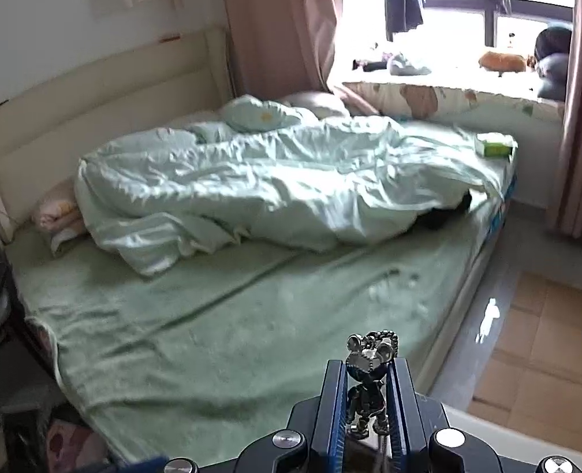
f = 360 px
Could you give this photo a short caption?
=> A robot gripper works in a bedroom with an unmade bed covered in pale green bedding.
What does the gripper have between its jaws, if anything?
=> a shiny silver animal-shaped charm
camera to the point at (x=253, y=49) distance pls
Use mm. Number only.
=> 2085
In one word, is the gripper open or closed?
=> Closed
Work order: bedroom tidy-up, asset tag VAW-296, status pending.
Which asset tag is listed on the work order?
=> VAW-296
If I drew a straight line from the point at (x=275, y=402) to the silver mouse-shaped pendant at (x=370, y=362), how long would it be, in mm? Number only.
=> 437
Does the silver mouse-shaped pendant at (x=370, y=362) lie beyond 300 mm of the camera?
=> no
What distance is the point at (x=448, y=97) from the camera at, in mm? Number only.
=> 1560
